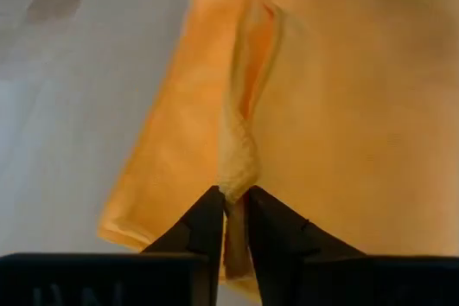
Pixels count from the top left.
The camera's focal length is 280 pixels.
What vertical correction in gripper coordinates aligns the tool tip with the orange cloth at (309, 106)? Up 2.6 cm.
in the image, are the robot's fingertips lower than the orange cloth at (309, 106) Yes.
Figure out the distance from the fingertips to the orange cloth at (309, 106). 8.2 cm.
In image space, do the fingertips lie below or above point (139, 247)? Above.
